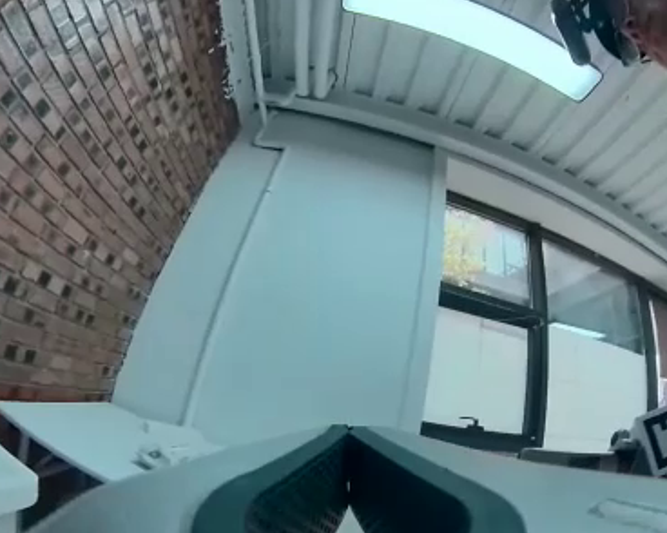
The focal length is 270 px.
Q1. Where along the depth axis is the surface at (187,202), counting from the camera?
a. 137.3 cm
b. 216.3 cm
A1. a. 137.3 cm

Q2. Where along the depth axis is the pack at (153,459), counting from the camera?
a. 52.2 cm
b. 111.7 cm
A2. a. 52.2 cm

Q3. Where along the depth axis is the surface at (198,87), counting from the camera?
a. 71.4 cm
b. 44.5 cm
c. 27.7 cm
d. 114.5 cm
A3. d. 114.5 cm

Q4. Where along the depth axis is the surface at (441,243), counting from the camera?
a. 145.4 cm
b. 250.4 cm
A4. a. 145.4 cm

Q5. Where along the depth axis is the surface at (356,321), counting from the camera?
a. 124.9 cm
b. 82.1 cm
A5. a. 124.9 cm

